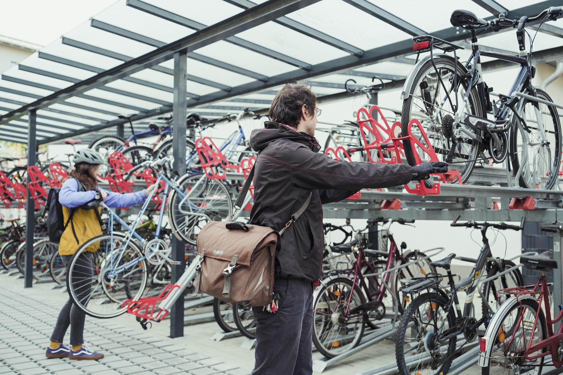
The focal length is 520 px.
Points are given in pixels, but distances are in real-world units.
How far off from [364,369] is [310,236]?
2.98 m

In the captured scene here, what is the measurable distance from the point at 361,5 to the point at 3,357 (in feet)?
15.6

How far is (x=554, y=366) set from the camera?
421 cm

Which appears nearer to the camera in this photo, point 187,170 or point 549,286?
point 549,286

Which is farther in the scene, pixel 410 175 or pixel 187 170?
pixel 187 170

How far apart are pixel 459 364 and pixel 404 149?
7.47 feet

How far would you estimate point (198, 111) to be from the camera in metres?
9.91

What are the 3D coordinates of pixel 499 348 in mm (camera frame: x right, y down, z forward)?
(1594, 1178, 3801)

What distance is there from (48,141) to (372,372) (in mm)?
10922

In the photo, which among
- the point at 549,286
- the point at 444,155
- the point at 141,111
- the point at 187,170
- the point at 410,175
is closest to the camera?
the point at 410,175

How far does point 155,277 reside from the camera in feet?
24.4

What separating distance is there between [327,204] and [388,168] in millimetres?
4624

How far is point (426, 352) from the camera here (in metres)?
4.24

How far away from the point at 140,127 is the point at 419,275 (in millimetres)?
7866

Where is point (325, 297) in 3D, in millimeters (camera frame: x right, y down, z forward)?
(438, 1084, 5129)

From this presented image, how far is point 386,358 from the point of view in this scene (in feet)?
17.5

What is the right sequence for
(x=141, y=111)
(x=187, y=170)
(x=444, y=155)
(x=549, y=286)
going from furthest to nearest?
(x=141, y=111) > (x=187, y=170) > (x=549, y=286) > (x=444, y=155)

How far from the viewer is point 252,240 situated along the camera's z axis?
2271 millimetres

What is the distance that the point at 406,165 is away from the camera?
2.36m

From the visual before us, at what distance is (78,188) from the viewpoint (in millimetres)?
4988

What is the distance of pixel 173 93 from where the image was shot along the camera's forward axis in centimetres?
664

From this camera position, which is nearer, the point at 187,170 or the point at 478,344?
the point at 478,344

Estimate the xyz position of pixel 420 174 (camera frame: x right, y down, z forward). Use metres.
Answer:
(0.63, -0.06, 2.35)
